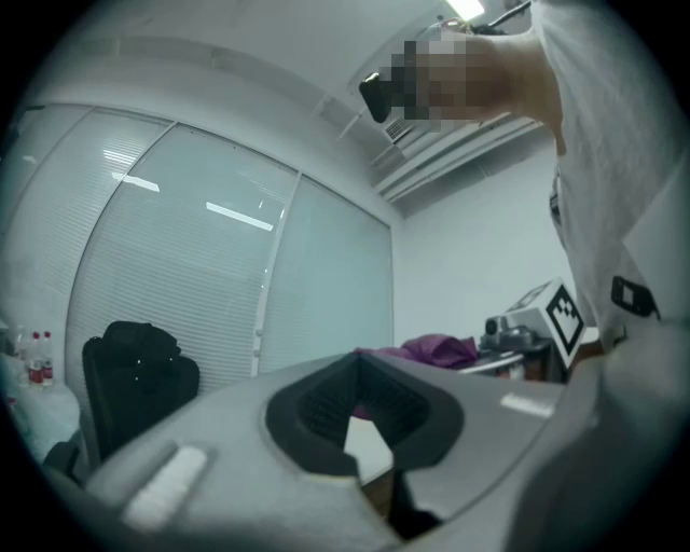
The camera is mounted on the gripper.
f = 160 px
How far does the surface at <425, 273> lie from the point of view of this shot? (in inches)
59.6 in.

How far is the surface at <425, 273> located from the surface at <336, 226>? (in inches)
37.5 in.

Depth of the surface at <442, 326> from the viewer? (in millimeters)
1215 mm.

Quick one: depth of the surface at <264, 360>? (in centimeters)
76.9 cm.

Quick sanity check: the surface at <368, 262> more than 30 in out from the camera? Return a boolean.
True

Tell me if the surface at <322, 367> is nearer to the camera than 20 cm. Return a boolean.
True

